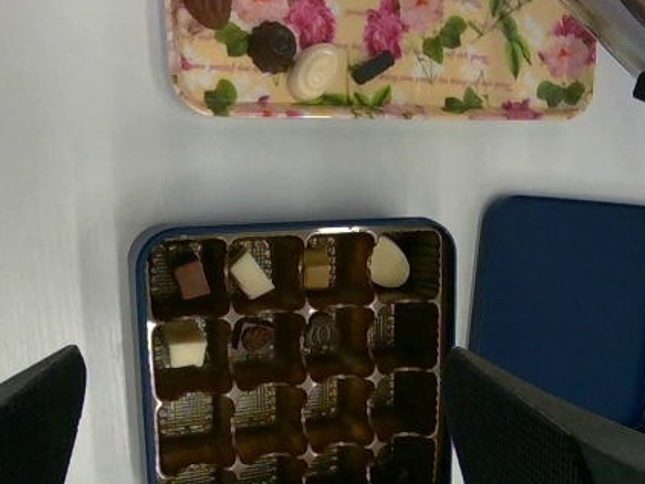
Q1. What distance is there between the spot at pixel (352, 306) and the spot at pixel (254, 176)?
1. 175 millimetres 2. 98 millimetres
A1. 2.

Q2. How far into the scene is the spot at pixel (75, 187), counting from the camera?
1. 205 millimetres 2. 326 millimetres
A2. 2.

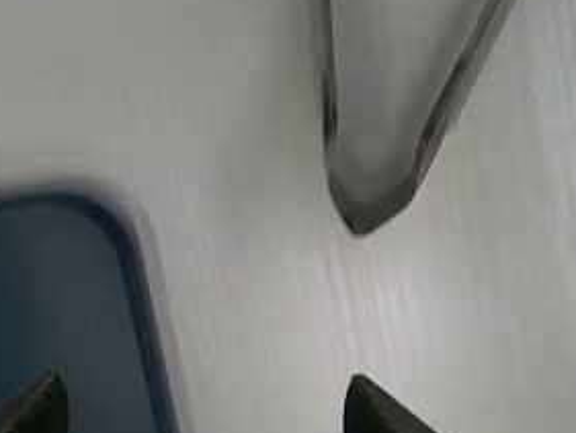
Q3. What distance is there between the spot at pixel (372, 327) and the spot at pixel (349, 23)?
1. 339 millimetres 2. 681 millimetres 3. 169 millimetres 4. 84 millimetres
A3. 4.

Q4. How far into the scene is the spot at pixel (505, 224), counting from the camera?
1. 220 millimetres 2. 27 millimetres 3. 54 millimetres 4. 109 millimetres
A4. 1.

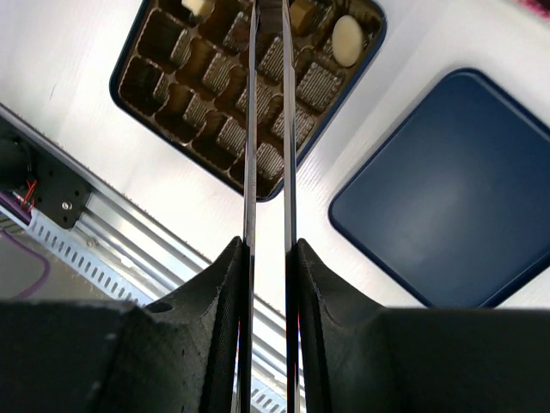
Q5. What distance is there between the spot at pixel (482, 305) and the spot at pixel (36, 42)?
1. 544 millimetres 2. 976 millimetres
A5. 1.

Q6. How far into the scene is the spot at pixel (117, 32), counting from the camera?
1. 232 millimetres 2. 105 millimetres 3. 156 millimetres 4. 344 millimetres
A6. 4.

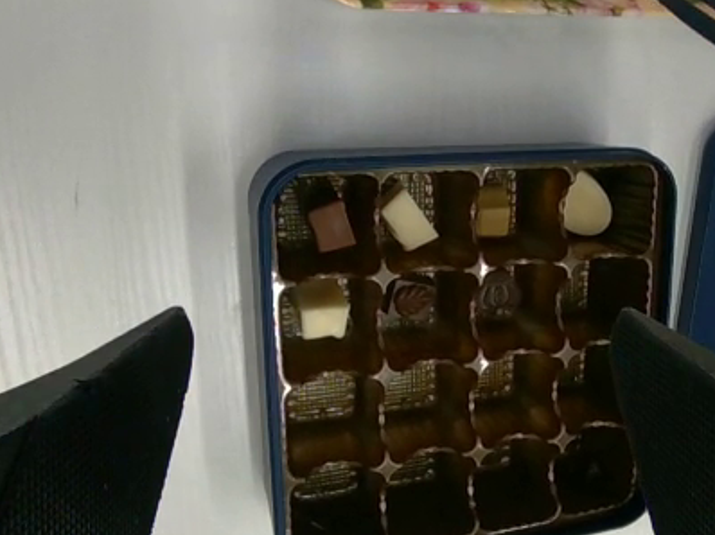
Q7. What distance is there between the spot at pixel (559, 13) and the spot at pixel (11, 284)?
1. 404 millimetres 2. 614 millimetres 3. 266 millimetres
A7. 3.

Q8. How far into the scene is the spot at pixel (110, 160), counting from the camera?
1. 584 millimetres 2. 302 millimetres 3. 2182 millimetres 4. 1129 millimetres
A8. 2.

